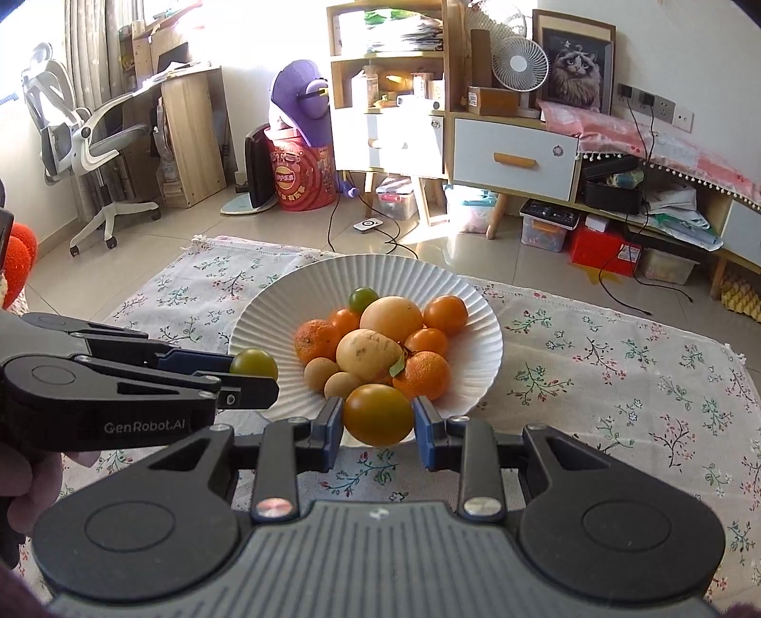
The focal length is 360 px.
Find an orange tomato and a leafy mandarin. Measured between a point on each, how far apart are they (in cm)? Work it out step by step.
Orange tomato: at (378, 414), depth ≈ 13.0 cm
Leafy mandarin: at (422, 376), depth ≈ 21.4 cm
Offset across the image ≈ 2.7 cm
Depth offset = 21.4 − 13.0 = 8.4 cm
Total distance = √(offset across the image² + depth offset²) = √(2.7² + 8.4²) = 8.8 cm
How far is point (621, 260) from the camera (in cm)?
90.9
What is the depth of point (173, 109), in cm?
125.4
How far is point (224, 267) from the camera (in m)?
0.42
